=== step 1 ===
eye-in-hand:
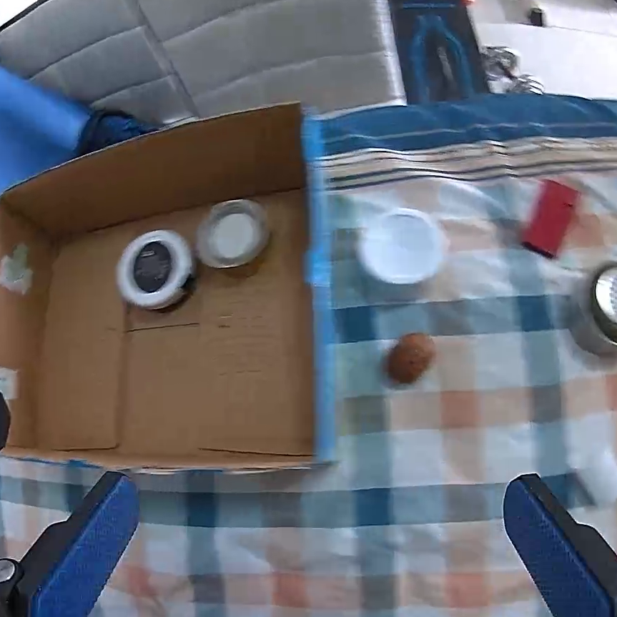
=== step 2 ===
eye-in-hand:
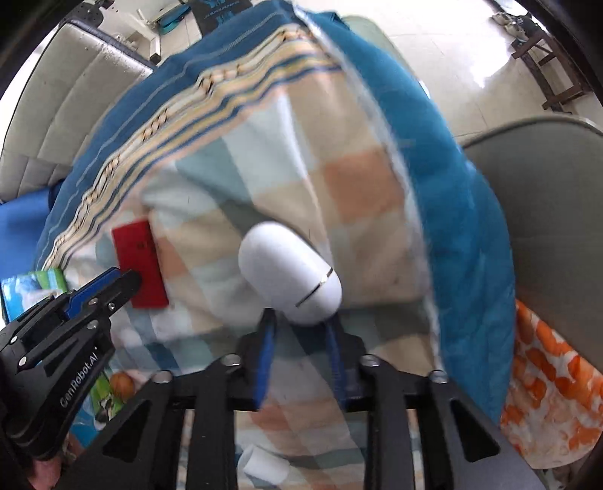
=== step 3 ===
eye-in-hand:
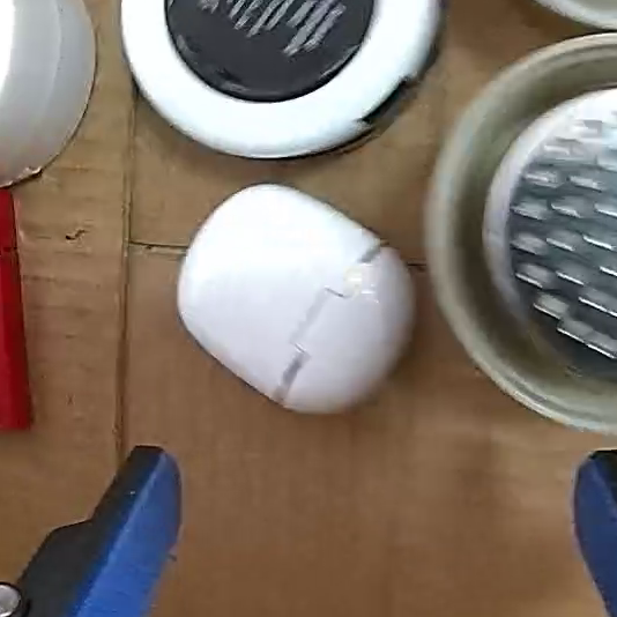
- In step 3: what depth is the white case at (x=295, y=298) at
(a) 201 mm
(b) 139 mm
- (b) 139 mm
